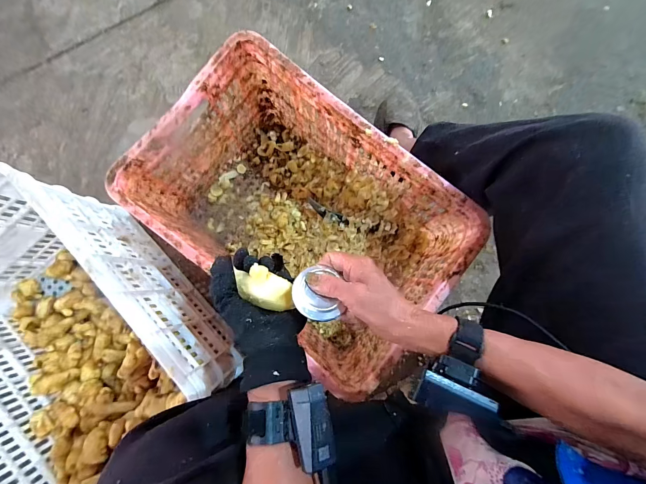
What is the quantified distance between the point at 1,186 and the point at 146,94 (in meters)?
0.403

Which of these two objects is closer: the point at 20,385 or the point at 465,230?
the point at 465,230

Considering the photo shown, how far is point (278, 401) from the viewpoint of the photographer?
303mm

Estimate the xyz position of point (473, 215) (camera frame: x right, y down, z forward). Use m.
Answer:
(0.230, -0.041, 0.470)

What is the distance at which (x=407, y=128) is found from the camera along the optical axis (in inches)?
26.61

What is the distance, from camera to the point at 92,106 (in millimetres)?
782

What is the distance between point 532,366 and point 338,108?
0.420 meters

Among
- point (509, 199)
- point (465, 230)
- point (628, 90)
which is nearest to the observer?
point (509, 199)

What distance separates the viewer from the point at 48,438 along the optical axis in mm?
565

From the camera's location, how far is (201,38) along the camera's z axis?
796mm

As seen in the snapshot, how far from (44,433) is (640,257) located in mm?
927

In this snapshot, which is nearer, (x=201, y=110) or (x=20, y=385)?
(x=201, y=110)

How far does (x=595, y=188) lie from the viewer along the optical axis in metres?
0.310

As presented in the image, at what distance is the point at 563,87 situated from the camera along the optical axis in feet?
2.547

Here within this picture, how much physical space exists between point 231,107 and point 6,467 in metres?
0.717

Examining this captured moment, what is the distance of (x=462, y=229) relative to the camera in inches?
20.67

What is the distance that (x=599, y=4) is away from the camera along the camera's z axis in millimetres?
802

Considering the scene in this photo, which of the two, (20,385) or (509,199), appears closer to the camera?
(509,199)

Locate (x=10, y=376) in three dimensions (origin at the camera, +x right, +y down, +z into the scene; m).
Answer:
(-0.609, 0.262, 0.599)

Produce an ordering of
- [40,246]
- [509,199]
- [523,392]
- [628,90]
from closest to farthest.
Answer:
[523,392] < [509,199] < [40,246] < [628,90]

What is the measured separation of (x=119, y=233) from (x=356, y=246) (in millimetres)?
499

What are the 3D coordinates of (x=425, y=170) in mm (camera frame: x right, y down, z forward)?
(158, -110, 473)

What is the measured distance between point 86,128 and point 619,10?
1.406m
